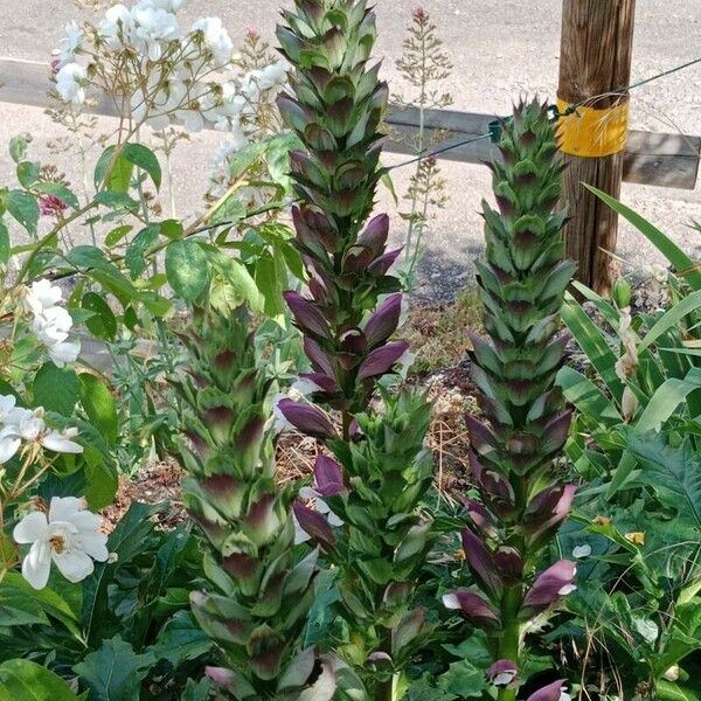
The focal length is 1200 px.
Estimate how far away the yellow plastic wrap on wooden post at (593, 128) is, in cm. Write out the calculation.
Edges: (558, 129), (627, 129)
Physical size ≈ 23.8 cm
Size in pixels = 627 - 558 = 69 px
Depth = focal length * physical size / size in pixels = 1200 * 23.8 / 69 = 413.9 cm
